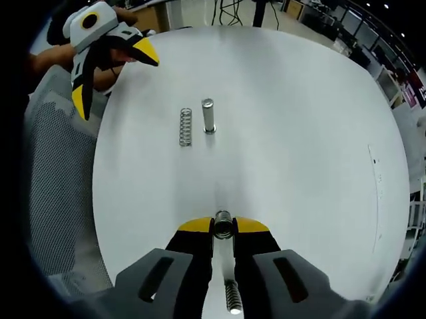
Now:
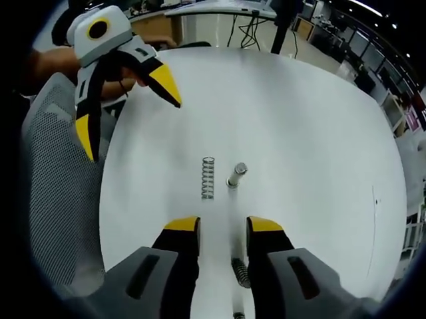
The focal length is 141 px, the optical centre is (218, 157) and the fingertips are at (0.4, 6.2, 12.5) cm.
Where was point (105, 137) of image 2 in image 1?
[97, 114]
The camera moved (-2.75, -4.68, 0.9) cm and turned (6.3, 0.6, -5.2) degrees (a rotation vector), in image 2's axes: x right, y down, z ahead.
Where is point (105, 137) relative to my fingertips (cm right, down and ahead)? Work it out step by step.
In image 1: (97, 114)
Lens distortion: too large to triangulate
Estimated depth ≈ 19.6 cm
Right of the camera ≈ -20.8 cm
Down from the camera ≈ -3.6 cm
From the fingertips = (right, down, depth) - fingertips = (-20.8, -3.6, 19.6) - (0.4, 6.2, 12.5) = (-21.2, -9.8, 7.1) cm
Is that point where the fingertips would close? no
